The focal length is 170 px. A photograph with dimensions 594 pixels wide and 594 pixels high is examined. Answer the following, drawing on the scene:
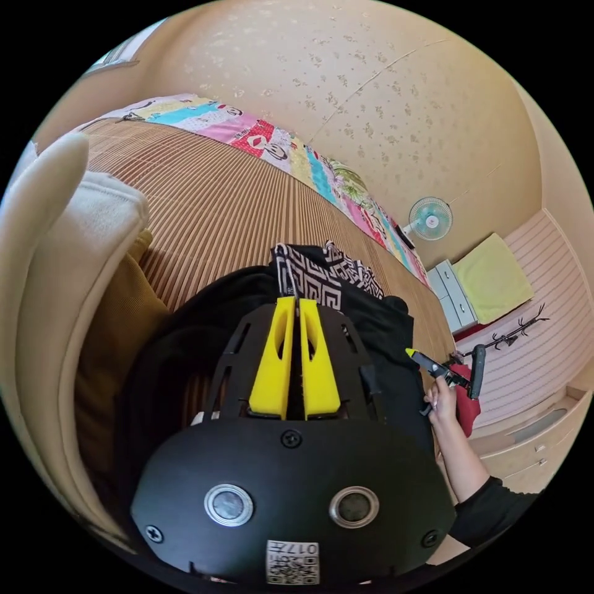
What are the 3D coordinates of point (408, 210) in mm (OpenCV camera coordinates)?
(1039, -892, 1346)

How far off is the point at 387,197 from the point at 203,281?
166.8 centimetres

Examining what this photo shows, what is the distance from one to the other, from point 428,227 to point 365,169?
71.1cm

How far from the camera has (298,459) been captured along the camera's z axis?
0.04 meters

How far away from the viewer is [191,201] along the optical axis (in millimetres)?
232

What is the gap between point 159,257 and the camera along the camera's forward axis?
0.17 m

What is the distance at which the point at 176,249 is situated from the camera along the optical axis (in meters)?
0.19

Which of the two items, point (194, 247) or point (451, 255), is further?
point (451, 255)

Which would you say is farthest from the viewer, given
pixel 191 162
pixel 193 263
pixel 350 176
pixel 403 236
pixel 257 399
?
pixel 403 236

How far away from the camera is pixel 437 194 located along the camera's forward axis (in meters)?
1.15

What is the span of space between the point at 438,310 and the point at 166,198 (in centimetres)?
144.8

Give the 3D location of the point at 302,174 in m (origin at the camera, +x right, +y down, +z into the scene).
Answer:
(0.008, -0.514, 0.591)

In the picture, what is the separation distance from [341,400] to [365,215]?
1.04m

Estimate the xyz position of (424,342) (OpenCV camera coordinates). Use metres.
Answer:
(0.511, 0.161, 0.605)

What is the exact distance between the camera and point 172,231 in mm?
194

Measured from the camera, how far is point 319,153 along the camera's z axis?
1003 millimetres

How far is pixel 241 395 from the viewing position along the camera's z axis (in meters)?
0.06

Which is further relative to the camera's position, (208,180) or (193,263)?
(208,180)

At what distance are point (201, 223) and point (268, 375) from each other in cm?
26.1

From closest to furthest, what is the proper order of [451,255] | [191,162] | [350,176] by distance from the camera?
[191,162]
[350,176]
[451,255]

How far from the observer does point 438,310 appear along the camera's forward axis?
39.74 inches

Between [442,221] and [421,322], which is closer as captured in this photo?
[421,322]

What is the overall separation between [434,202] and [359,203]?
2.514 ft
